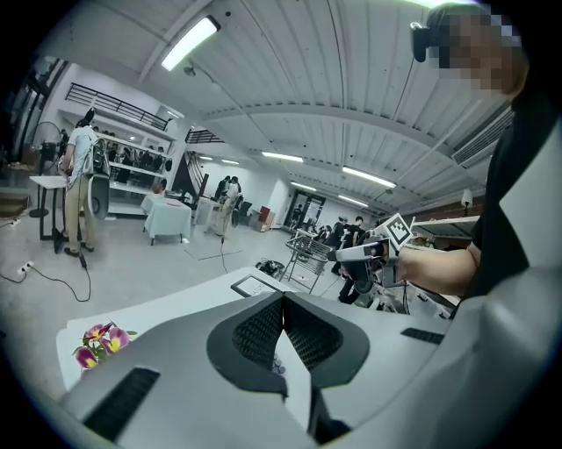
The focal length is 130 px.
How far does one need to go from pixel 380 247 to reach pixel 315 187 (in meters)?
4.720

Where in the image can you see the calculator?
(277,366)

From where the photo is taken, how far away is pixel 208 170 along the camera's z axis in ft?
17.675

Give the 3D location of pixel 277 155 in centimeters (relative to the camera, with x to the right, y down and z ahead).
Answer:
(-7.6, -186.4, 332.2)

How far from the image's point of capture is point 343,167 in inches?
106.15

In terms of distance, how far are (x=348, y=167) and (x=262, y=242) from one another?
10.052ft

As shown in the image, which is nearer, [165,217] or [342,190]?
[165,217]

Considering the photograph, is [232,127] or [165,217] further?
[232,127]

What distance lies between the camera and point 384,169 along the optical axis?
255.7cm

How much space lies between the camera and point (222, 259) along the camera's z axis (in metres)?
2.196

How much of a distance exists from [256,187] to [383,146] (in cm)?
417.6

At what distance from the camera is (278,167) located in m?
4.660

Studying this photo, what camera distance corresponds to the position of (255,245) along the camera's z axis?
11.398 ft

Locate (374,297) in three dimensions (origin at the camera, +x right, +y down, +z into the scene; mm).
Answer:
(1655, 1296, 1872)

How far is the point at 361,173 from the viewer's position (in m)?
2.555

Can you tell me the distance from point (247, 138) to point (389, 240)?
14.956ft

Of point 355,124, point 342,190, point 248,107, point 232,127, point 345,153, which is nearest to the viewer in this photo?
point 355,124

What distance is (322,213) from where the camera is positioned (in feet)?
15.150
